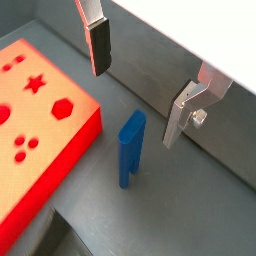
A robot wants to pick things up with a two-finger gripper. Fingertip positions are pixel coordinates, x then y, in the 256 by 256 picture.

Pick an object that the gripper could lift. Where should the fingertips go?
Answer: [[109, 177], [149, 120]]

